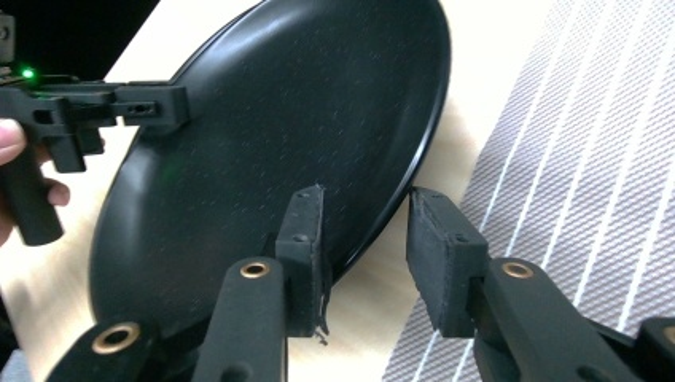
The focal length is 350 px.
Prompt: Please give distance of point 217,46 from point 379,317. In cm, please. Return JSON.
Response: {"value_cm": 20.3}

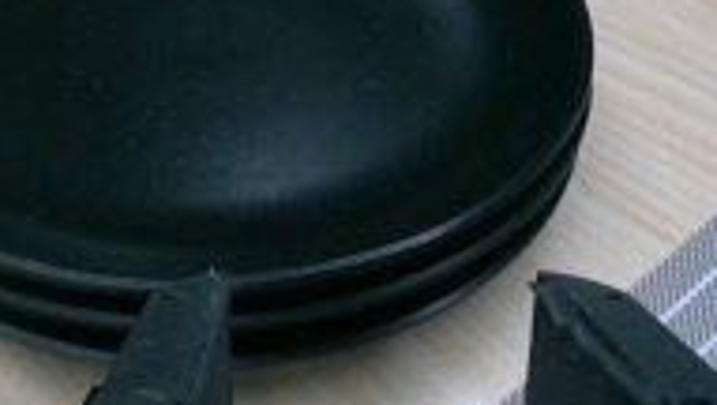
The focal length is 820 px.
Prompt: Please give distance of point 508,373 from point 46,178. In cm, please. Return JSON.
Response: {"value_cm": 13.3}

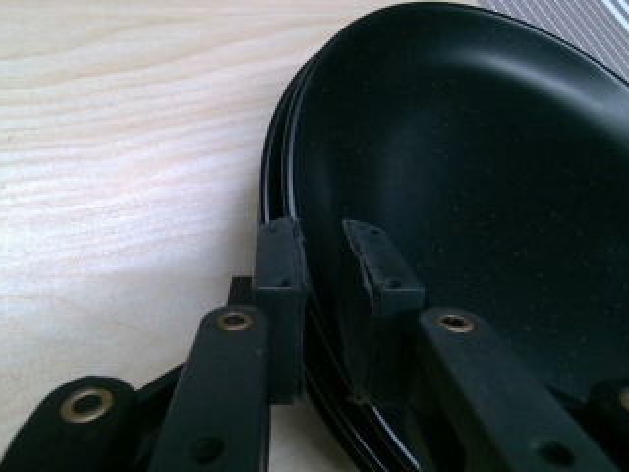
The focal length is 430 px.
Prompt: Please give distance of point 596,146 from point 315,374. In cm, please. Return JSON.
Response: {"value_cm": 19.4}

